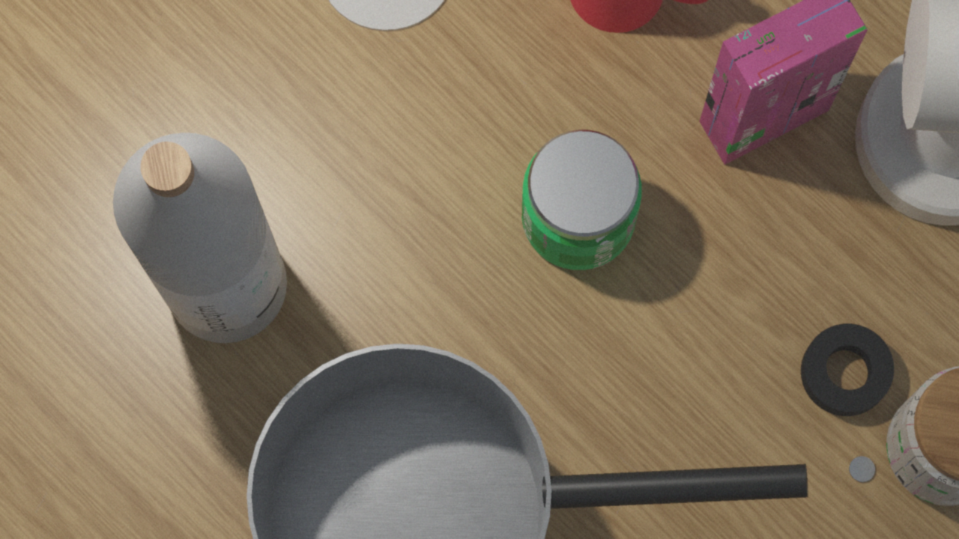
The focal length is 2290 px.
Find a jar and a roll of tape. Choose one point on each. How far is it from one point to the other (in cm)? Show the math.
Jar: at (581, 199), depth ~ 156.7 cm
Roll of tape: at (856, 344), depth ~ 161.9 cm
Offset across the image ~ 22.2 cm
Depth offset = 161.9 - 156.7 = 5.2 cm
Distance = sqrt(offset across the image**2 + depth offset**2) = sqrt(22.2**2 + 5.2**2) = 22.8 cm
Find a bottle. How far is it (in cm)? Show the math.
Pixel: (201, 236)
Edges: (143, 268), (262, 208)
Span in pixels = sqrt((262 - 143)**2 + (268 - 208)**2) = 133 px
Actual span ~ 8.4 cm
Depth = focal length * actual span / span in pixels = 2290 * 8.4 / 133 = 144.6 cm
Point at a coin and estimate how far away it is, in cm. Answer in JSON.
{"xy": [861, 469], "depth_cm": 161.6}
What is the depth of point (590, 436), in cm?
162.5
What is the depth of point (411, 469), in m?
1.616
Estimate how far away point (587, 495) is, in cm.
149.7
